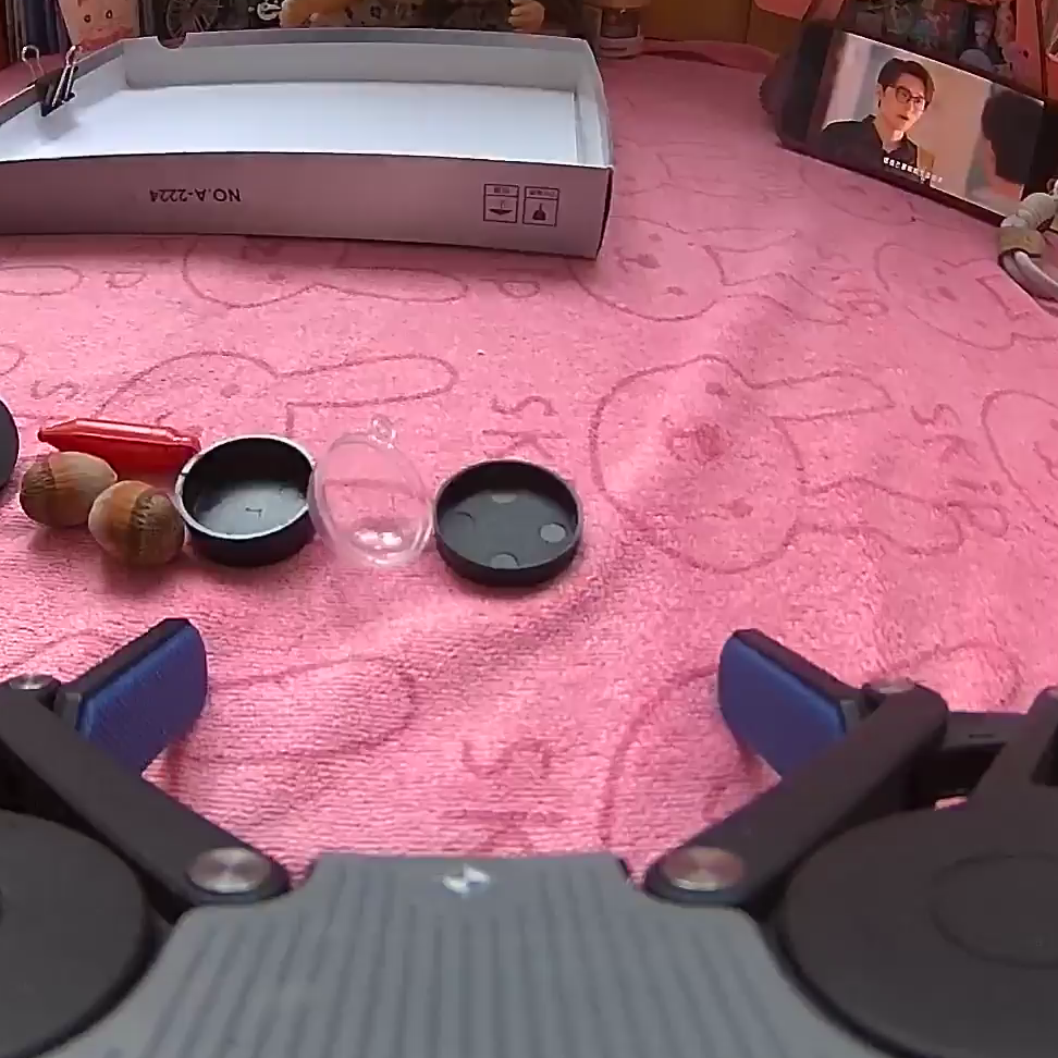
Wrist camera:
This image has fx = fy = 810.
### To reach the phone starting at the black lid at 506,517, which would be the wrong way to move in the image, right or left?
Left

### Which of the phone or the black lid would a wiper moving upward from the image's bottom border reach sooner?
The black lid

### Reading the photo as a north-up map, which of the phone or the black lid would you reach first when walking in from its northern edge?
The phone

### Would a gripper starting at the left edge of the image have less or more risk of hitting the phone than one at the right edge?
Less

### Is it correct to say that the phone sits farther from the camera than the black lid?
Yes

### To find the white tray at 251,168 in a copy of this photo flipped top-to-bottom, should you look on the left or right?
Left

